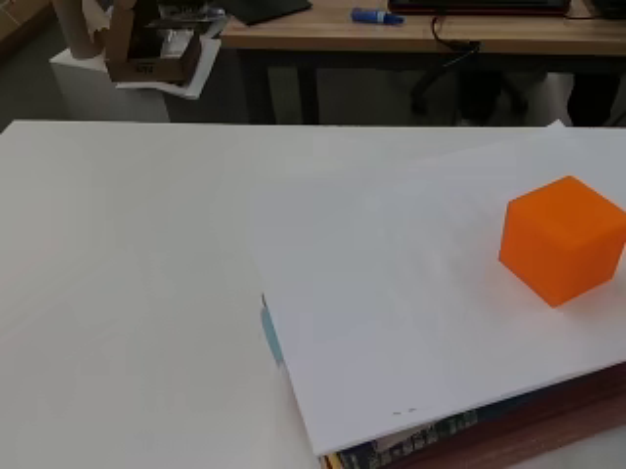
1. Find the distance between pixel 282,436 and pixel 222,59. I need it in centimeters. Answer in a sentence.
Pixel 282,436 and pixel 222,59 are 152.2 centimetres apart.
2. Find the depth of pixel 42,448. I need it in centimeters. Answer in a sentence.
The picture puts pixel 42,448 at a depth of 46.5 centimetres.
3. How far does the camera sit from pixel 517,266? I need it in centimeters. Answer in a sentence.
Judging by eye, pixel 517,266 is 37.9 centimetres from the camera.
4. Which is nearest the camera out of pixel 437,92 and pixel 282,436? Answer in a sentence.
Looking at pixel 437,92 and pixel 282,436, the camera sits closer to pixel 282,436.
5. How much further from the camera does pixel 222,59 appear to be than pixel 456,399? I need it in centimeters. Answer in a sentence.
How much farther pixel 222,59 is than pixel 456,399 from the camera: 146.9 centimetres.
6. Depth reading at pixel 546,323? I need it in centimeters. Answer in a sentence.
Pixel 546,323 appears at a camera distance of 35.4 centimetres.
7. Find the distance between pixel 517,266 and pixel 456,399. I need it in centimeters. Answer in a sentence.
Measured point to point, pixel 517,266 and pixel 456,399 are 10.3 centimetres apart.
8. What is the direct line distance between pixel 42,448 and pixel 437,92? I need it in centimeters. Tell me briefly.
Straight-line distance, pixel 42,448 to pixel 437,92: 221.8 centimetres.
